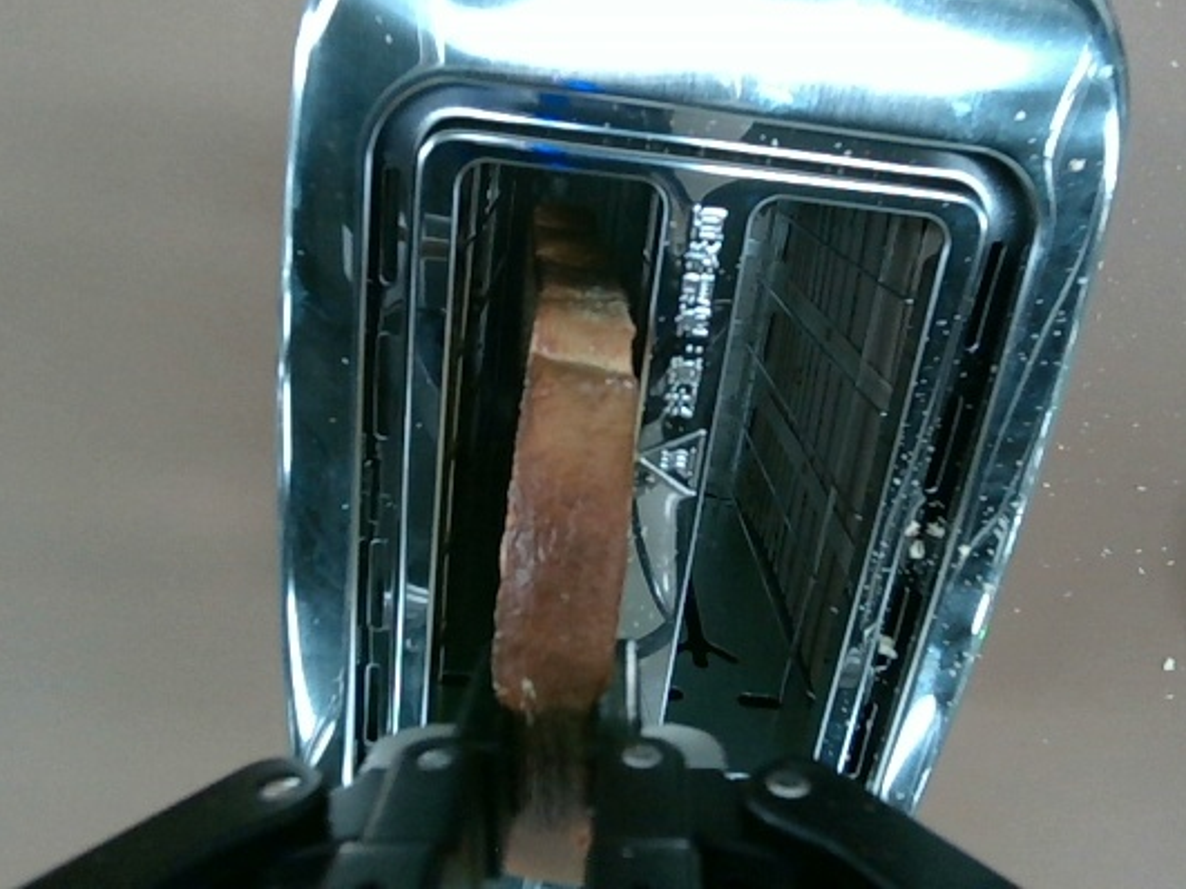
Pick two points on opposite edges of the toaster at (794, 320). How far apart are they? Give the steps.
Physical span: about 14.8 cm
Opposite edges: (283, 294), (1075, 335)
Span in pixels = sqrt((1075 - 283)^2 + (335 - 294)^2) = 793 px
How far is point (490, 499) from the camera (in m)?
0.18
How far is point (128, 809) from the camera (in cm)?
42.6
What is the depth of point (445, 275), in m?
0.15
